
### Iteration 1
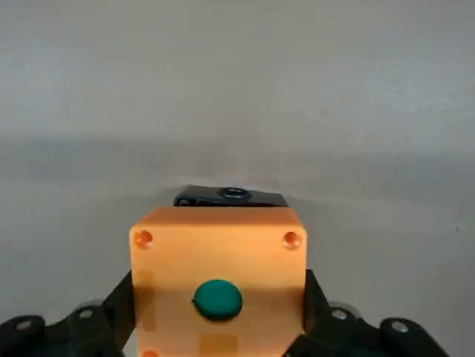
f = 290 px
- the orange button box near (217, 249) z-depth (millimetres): 122
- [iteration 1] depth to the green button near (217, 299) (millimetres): 124
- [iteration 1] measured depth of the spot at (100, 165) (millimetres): 194

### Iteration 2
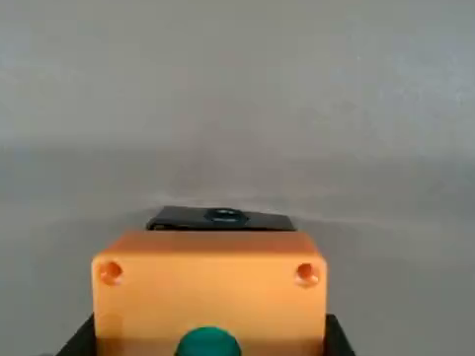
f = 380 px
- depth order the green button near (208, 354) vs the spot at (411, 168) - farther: spot at (411, 168)

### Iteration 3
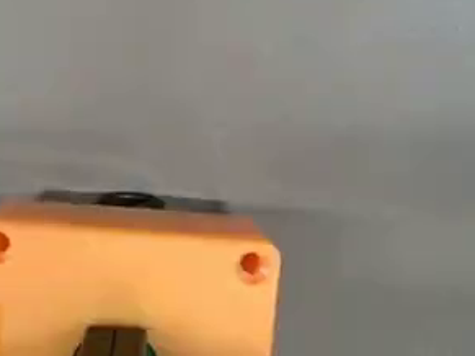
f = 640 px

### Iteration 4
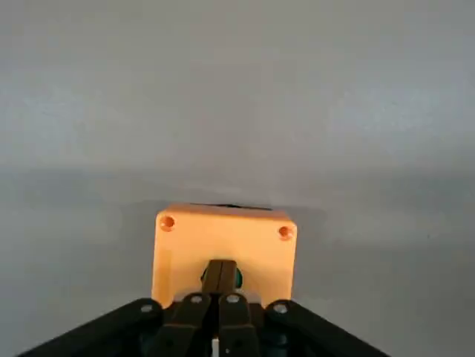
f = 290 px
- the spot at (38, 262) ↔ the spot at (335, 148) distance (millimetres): 256
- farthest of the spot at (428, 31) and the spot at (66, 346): spot at (428, 31)
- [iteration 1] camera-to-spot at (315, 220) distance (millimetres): 201
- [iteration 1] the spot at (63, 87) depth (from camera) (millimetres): 186
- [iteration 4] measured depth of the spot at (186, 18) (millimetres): 215
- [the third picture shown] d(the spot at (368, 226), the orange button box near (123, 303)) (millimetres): 105
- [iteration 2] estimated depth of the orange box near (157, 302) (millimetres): 122
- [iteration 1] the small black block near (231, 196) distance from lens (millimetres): 184
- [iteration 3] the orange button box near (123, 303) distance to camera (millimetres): 164
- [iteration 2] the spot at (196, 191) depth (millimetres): 198
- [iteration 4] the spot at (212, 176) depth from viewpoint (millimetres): 226
